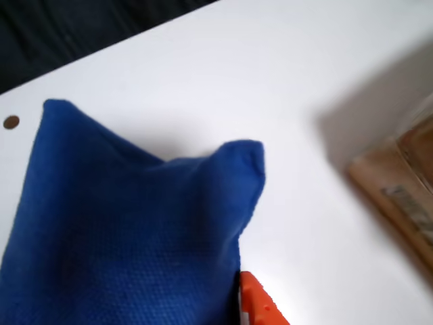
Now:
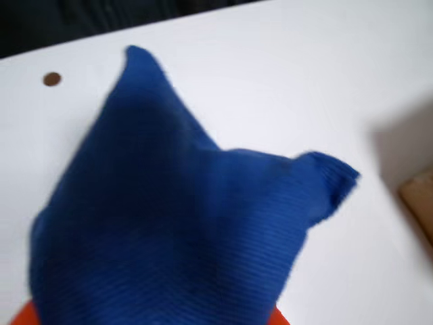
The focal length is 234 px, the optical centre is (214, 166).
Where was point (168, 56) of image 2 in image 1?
[118, 78]
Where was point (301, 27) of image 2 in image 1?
[240, 29]
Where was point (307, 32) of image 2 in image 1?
[246, 33]
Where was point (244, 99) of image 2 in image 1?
[192, 107]
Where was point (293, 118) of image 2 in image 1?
[240, 117]
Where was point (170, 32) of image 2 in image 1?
[117, 55]
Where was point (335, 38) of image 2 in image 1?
[275, 34]
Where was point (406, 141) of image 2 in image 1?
[352, 122]
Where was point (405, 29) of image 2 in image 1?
[345, 11]
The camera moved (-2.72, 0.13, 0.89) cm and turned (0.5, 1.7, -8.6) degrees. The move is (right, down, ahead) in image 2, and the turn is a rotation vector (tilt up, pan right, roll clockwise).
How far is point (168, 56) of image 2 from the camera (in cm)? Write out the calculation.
Match in image 1: (118, 78)
Lens distortion: small
With the camera's turn undone = (118, 78) rotated by (-0.5, -1.7, 8.6) degrees = (124, 65)
Disparity in x = 124 - 168 = -44 px
Pixels from centre = 124 - 214 = -90 px
Depth = (focal length * move right - pixels from centre * move ahead) / disparity = (234 * (-2.72) - (-90) * 0.89) / (-44) = (-636.48 - (-80.1)) / (-44) = -556.38 / (-44) = 12.6 cm
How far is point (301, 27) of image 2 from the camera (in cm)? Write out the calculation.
Match in image 1: (240, 29)
Lens distortion: small
With the camera's turn undone = (240, 29) rotated by (-0.5, -1.7, 8.6) degrees = (253, 37)
Disparity in x = 253 - 301 = -48 px
Pixels from centre = 253 - 214 = 39 px
Depth = (focal length * move right - pixels from centre * move ahead) / disparity = (234 * (-2.72) - 39 * 0.89) / (-48) = (-636.48 - 34.71) / (-48) = -671.19 / (-48) = 14.0 cm
